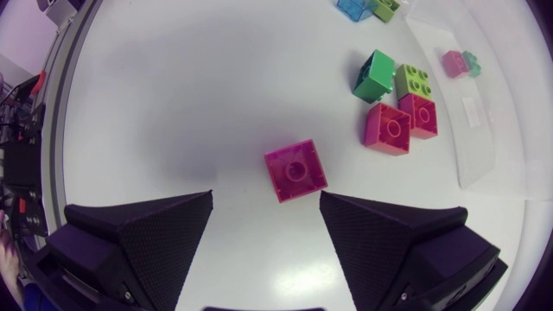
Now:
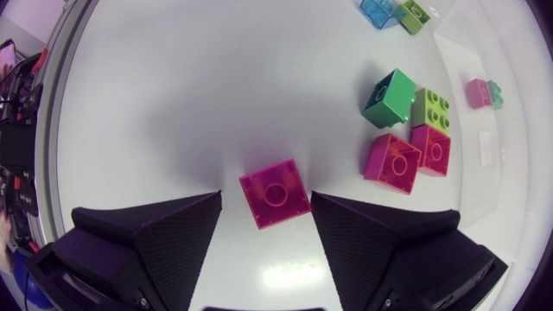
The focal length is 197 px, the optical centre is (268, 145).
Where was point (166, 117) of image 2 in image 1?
[179, 119]
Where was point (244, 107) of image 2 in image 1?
[250, 100]
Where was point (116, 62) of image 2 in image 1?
[120, 77]
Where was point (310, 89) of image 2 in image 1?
[305, 78]
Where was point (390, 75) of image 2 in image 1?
[372, 56]
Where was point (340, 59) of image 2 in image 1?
[326, 50]
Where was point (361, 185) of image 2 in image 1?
[364, 153]
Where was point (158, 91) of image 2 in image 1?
[168, 96]
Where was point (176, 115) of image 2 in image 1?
[189, 115]
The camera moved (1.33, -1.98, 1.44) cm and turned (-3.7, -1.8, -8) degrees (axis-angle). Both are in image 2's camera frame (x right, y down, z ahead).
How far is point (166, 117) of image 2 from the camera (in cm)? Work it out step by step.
Match in image 1: (179, 119)
Lens distortion: too large to triangulate
Estimated depth ≈ 13.3 cm
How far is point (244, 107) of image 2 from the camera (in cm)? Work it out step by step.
Match in image 1: (250, 100)
Lens distortion: small
Without the rotation = (250, 100) rotated by (3.7, 1.8, 8) degrees = (263, 85)
Shift in y = 85 − 107 = -22 px
Pixels from centre = 85 − 145 = -60 px
Depth = (focal length × move down − pixels from centre × move ahead) ÷ shift = (197 × (-1.98) − (-60) × 1.44) ÷ (-22) = (-390.06 − (-86.4)) ÷ (-22) = -303.66 ÷ (-22) = 13.8 cm
